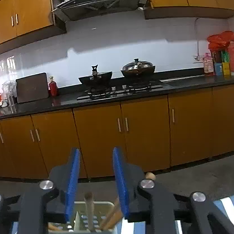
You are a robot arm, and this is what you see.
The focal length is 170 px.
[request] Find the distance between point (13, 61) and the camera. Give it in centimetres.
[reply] 174.3 cm
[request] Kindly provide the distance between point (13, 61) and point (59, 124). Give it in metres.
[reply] 1.143 m
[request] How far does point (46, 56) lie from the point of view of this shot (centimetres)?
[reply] 173.6 cm
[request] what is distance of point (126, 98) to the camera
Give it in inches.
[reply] 50.9 in
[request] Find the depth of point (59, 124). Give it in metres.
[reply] 1.345 m
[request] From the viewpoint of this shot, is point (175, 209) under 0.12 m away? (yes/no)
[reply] Yes
